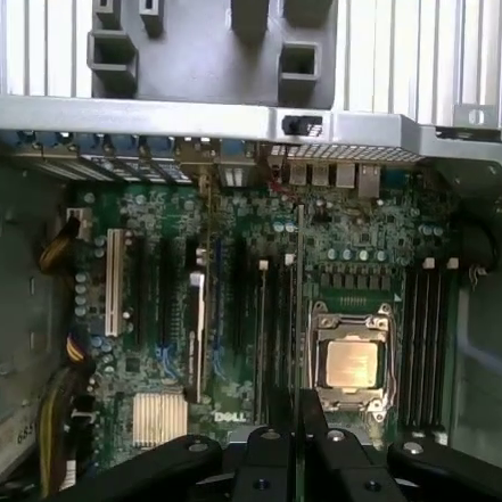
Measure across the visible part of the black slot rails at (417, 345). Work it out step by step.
Real size ≈ 3.8 cm
Endpoints: (402, 344), (445, 349)
Apparent size = √((445 − 402)² + (349 − 344)²) = 43 px
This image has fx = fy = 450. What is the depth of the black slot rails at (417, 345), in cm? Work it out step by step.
Depth = focal length × real size ÷ apparent size = 450 × 3.8 ÷ 43 = 39.8 cm
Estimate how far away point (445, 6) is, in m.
0.392
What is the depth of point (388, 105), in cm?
39.2
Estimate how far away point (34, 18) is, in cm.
37.4
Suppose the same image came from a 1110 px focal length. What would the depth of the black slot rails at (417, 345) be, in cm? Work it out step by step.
Depth = focal length × real size ÷ apparent size = 1110 × 3.8 ÷ 43 = 98.1 cm
